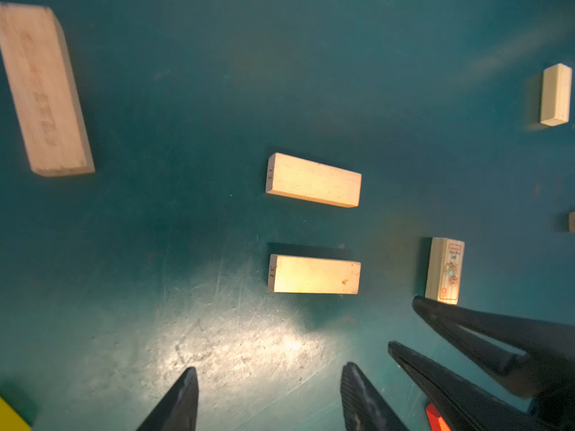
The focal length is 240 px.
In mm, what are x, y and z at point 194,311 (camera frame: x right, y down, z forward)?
(-64, 62, 158)

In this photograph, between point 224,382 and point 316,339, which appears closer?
point 224,382

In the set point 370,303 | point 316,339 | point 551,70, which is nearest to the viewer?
point 316,339

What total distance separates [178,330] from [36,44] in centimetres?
16.5

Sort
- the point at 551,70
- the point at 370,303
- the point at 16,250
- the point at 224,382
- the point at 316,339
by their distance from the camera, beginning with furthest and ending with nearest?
1. the point at 551,70
2. the point at 370,303
3. the point at 316,339
4. the point at 224,382
5. the point at 16,250

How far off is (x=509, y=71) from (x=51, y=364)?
48.8cm

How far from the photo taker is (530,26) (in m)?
0.327

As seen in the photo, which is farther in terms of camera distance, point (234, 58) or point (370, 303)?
point (370, 303)

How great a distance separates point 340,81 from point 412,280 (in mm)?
185

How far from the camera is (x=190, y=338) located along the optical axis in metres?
0.156

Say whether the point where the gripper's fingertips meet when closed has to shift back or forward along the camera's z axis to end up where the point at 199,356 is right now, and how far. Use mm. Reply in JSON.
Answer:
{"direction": "forward", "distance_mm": 69}

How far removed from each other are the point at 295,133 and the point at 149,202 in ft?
0.379

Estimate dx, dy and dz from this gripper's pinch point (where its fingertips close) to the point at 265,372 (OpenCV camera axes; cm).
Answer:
(-0.9, 5.5, 8.9)

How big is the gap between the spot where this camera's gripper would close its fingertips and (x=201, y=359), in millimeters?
95

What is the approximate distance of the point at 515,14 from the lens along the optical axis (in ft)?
1.030

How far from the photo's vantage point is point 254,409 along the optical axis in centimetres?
17.4

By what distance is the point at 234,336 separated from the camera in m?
0.169

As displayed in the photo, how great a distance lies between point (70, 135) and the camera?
0.122m

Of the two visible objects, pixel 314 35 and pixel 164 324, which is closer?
pixel 164 324

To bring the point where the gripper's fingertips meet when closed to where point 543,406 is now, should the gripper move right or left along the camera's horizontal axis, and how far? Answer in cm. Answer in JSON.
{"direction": "right", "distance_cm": 13.6}

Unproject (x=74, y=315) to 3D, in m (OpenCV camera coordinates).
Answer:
(-0.127, 0.055, 0.129)

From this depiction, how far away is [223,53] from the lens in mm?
172

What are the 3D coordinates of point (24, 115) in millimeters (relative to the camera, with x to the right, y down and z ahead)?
(-131, -46, 114)

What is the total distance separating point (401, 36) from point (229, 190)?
0.688ft

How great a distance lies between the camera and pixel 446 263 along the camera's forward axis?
0.246 m

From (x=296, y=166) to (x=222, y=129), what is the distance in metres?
0.057

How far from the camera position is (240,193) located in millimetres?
174
